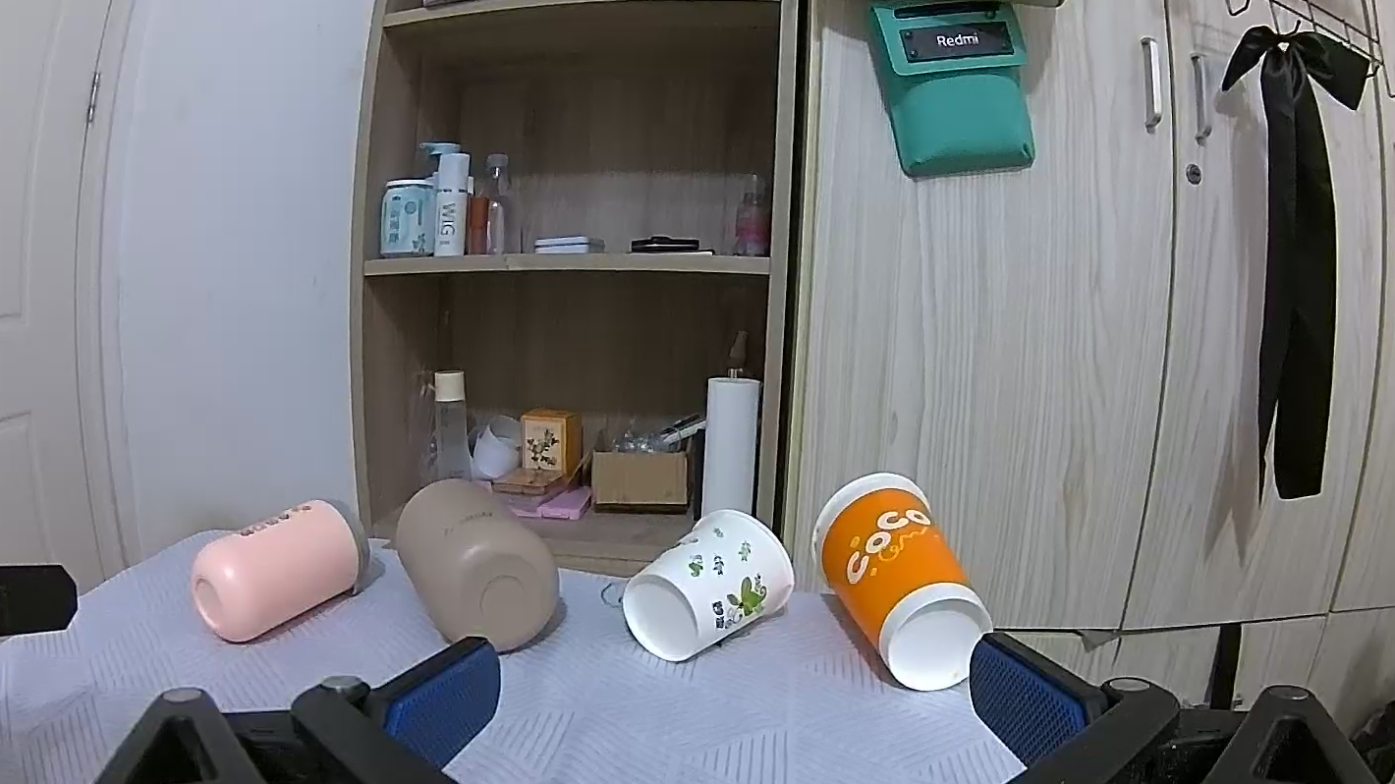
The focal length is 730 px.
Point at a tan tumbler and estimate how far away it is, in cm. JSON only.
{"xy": [486, 578], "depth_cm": 35.3}
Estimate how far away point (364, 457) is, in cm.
77.8
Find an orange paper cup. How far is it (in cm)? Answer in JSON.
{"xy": [879, 551], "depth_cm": 39.9}
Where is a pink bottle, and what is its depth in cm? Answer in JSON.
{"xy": [257, 578], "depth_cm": 33.7}
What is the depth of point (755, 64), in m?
0.855
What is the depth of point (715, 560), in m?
0.389
